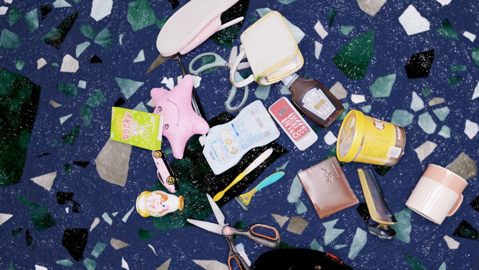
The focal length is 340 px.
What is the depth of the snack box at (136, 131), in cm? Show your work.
Edge pixels: (110, 124), (162, 133)
Real span across the view ≈ 12.8 cm
Span in the image = √((162 - 110)² + (133 - 124)²) = 53 px
Distance = focal length · real span / span in the image = 340 · 12.8 / 53 = 82.1 cm
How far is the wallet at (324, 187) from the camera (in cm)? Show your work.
Edge pixels: (315, 164), (339, 211)
Real span across the view ≈ 12.3 cm
Span in the image = √((339 - 315)² + (211 - 164)²) = 53 px
Distance = focal length · real span / span in the image = 340 · 12.3 / 53 = 78.9 cm
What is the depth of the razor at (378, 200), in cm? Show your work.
Edge pixels: (370, 169), (382, 239)
Real span across the view ≈ 16.1 cm
Span in the image = √((382 - 370)² + (239 - 169)²) = 71 px
Distance = focal length · real span / span in the image = 340 · 16.1 / 71 = 77.1 cm
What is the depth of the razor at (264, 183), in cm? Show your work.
Edge pixels: (242, 207), (283, 171)
Real span across the view ≈ 13.1 cm
Span in the image = √((283 - 242)² + (207 - 171)²) = 55 px
Distance = focal length · real span / span in the image = 340 · 13.1 / 55 = 81.0 cm
